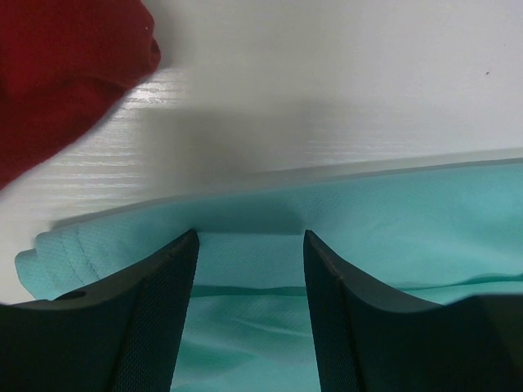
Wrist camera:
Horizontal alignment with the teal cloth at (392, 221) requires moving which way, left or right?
From what I can see, right.

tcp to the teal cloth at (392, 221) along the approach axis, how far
15 millimetres or so.

